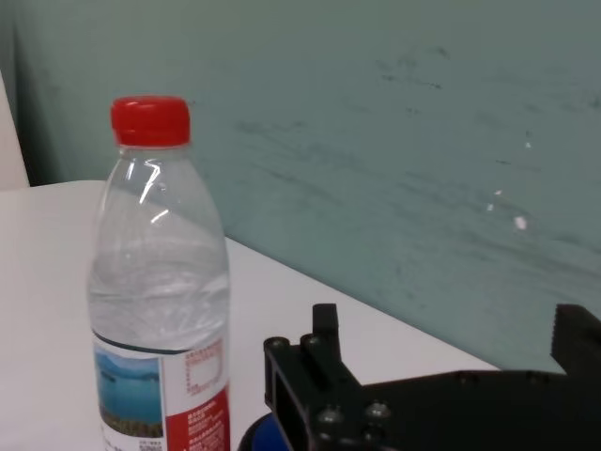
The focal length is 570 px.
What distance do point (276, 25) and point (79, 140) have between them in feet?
1.905

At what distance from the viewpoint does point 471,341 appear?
486 millimetres

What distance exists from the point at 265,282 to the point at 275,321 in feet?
0.284

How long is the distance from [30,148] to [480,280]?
1075 millimetres

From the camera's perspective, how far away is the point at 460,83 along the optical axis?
0.441 metres

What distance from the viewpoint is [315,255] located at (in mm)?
609

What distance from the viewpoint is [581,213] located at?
39.6 cm

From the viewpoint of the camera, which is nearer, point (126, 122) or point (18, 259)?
point (126, 122)

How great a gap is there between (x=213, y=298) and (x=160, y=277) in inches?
1.05

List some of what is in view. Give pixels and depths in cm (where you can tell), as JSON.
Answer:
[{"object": "bottle", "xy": [159, 300], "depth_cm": 24.1}, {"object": "button", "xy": [256, 438]}]

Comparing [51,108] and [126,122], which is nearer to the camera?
[126,122]

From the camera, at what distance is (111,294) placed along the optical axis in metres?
0.243

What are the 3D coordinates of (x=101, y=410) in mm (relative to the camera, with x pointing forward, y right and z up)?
(267, -96, -82)

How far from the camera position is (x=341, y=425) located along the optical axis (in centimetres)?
10.5

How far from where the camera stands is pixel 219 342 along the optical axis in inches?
10.38

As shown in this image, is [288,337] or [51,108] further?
[51,108]

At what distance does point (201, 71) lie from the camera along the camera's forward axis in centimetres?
69.3

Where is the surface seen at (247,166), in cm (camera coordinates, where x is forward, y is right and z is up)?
(66.4, -7.2, 7.8)
